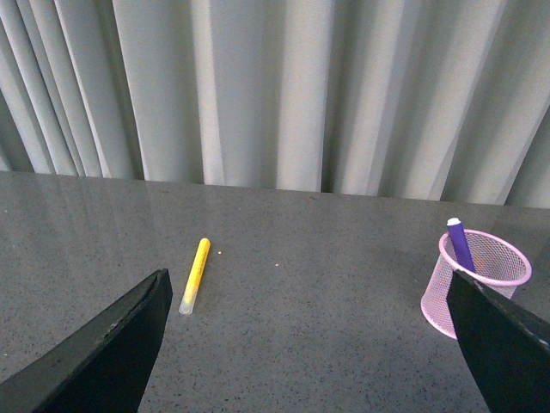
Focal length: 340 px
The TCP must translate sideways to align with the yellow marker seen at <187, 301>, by 111mm to the left.
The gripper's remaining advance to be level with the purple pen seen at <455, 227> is 240mm.
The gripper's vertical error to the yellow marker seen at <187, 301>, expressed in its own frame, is 225mm down.
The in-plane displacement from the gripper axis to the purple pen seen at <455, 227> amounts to 192mm to the right and 134mm down.
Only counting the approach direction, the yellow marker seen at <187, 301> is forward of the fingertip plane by 220mm.
